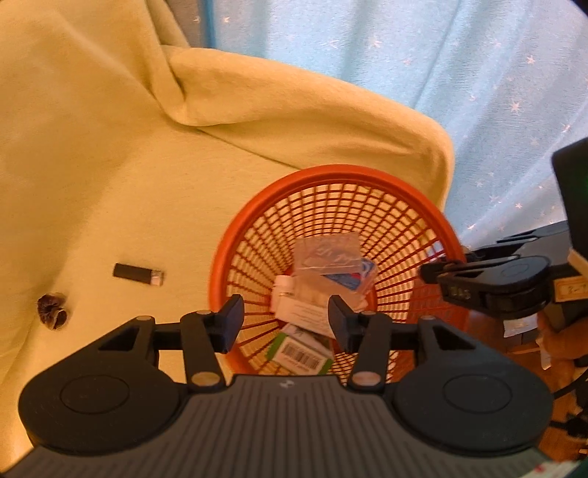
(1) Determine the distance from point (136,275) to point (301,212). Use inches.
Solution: 10 in
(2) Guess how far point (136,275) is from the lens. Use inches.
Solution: 14 in
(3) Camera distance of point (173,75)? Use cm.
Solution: 40 cm
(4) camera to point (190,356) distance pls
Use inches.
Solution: 3 in
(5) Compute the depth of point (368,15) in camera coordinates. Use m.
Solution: 0.32 m
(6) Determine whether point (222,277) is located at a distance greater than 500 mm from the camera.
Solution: no
